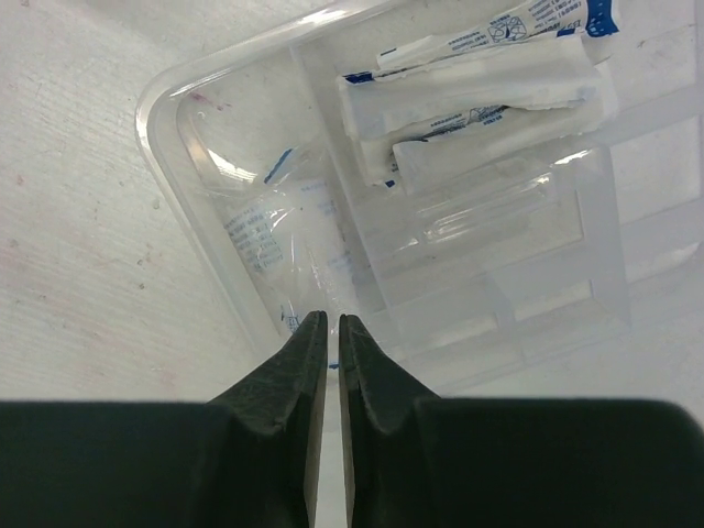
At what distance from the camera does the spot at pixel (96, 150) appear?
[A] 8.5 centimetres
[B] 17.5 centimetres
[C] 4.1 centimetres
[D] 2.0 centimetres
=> [B]
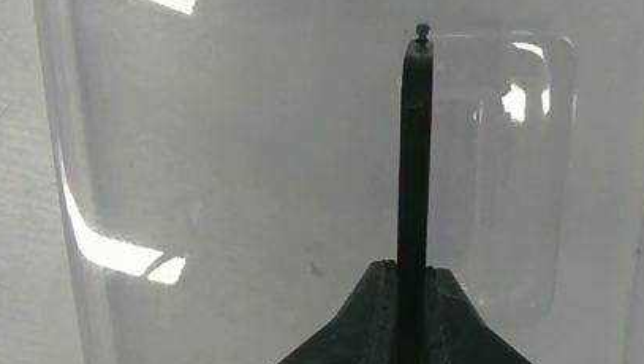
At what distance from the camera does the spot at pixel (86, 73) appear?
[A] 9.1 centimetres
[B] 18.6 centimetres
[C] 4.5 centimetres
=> [B]
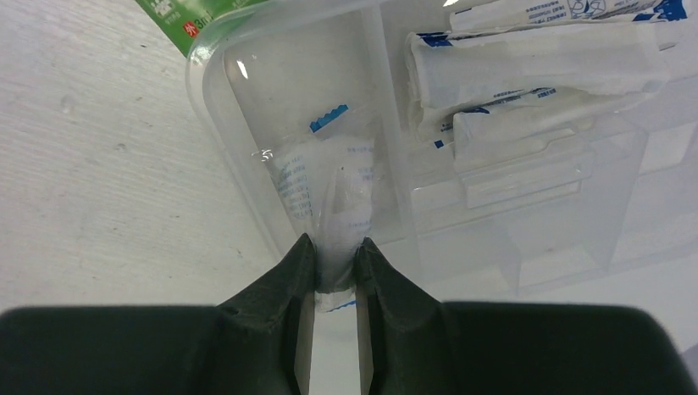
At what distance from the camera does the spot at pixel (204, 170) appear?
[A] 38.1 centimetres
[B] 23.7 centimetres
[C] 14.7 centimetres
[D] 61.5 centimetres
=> [C]
